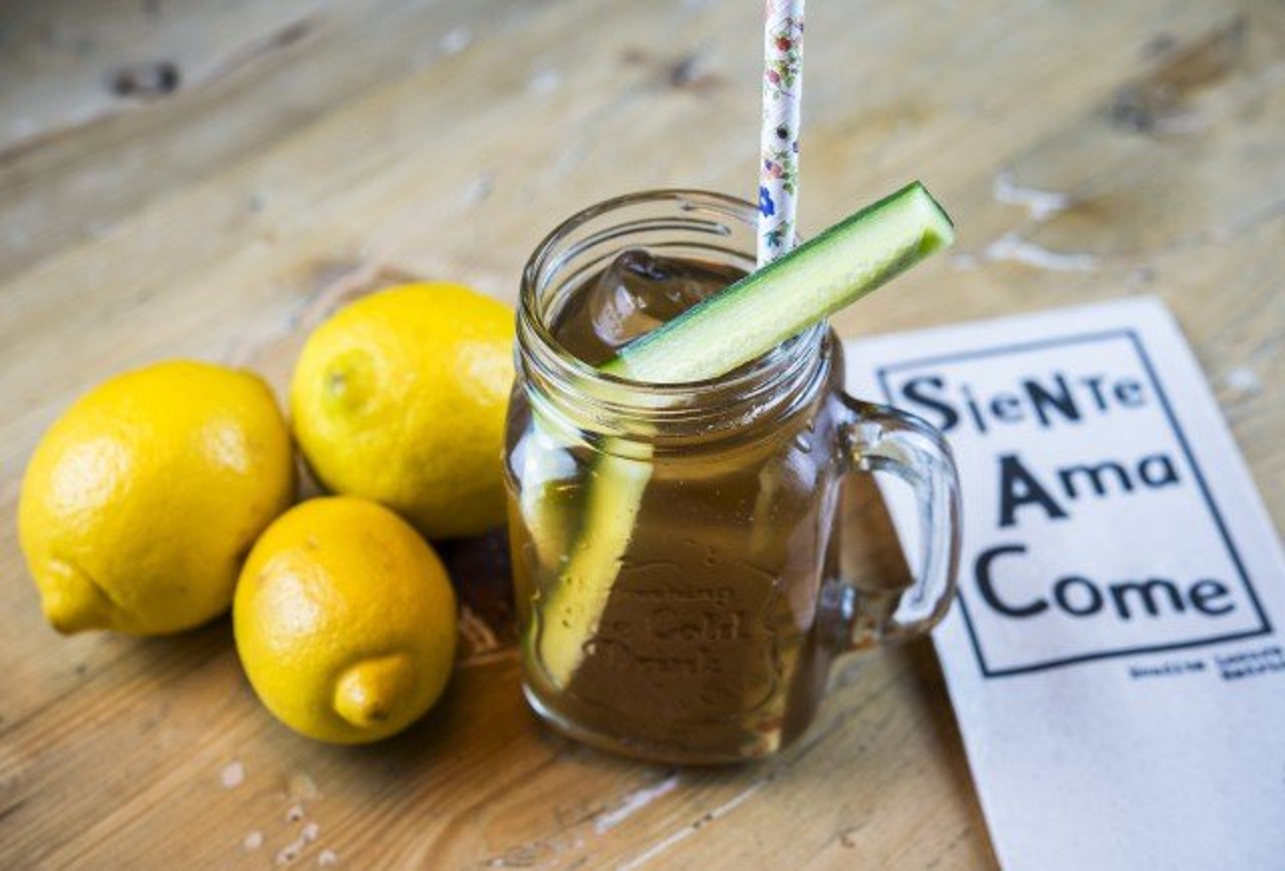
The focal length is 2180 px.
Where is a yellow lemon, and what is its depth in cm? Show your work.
Position in the image: (153, 496)
Edge pixels: (47, 617), (258, 378)
Span in pixels = sqrt((258 - 47)**2 + (617 - 378)**2) = 319 px
Actual span ~ 8.0 cm
Depth = focal length * actual span / span in pixels = 2180 * 8.0 / 319 = 54.7 cm
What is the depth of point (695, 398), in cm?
47.6
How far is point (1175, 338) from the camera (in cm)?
64.9
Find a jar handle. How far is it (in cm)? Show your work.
Position in the image: (934, 512)
Edge pixels: (900, 412), (912, 637)
Span in pixels = sqrt((912 - 900)**2 + (637 - 412)**2) = 225 px
Actual span ~ 5.4 cm
Depth = focal length * actual span / span in pixels = 2180 * 5.4 / 225 = 52.3 cm
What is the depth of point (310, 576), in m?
0.530
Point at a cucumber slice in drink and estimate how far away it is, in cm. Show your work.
Position in the image: (717, 356)
Edge pixels: (529, 641), (914, 183)
Span in pixels = sqrt((914 - 529)**2 + (641 - 183)**2) = 598 px
Actual span ~ 12.9 cm
Depth = focal length * actual span / span in pixels = 2180 * 12.9 / 598 = 47.0 cm
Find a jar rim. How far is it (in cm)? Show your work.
Position in the image: (651, 394)
Edge pixels: (523, 277), (812, 370)
Span in pixels = sqrt((812 - 523)**2 + (370 - 277)**2) = 304 px
Actual span ~ 6.7 cm
Depth = focal length * actual span / span in pixels = 2180 * 6.7 / 304 = 48.0 cm
